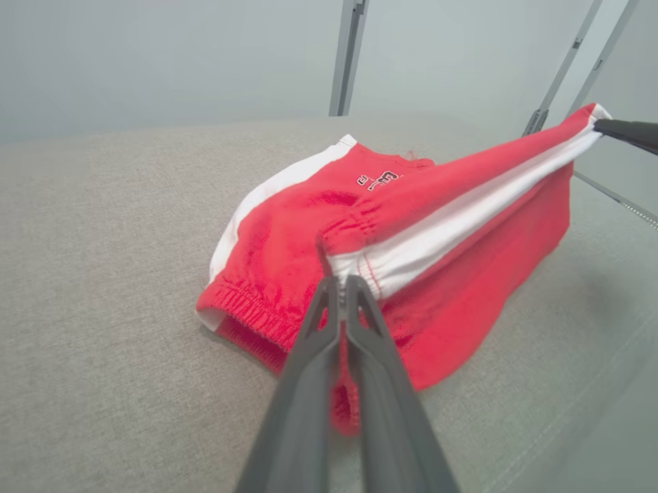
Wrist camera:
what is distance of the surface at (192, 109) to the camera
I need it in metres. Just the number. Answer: 0.692
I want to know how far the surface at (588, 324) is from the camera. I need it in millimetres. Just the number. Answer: 268
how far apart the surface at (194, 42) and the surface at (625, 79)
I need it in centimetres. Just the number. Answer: 134.6
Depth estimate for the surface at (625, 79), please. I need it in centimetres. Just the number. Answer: 107.4
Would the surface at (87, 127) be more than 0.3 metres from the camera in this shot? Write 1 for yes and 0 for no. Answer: 1
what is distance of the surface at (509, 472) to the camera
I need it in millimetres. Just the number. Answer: 183
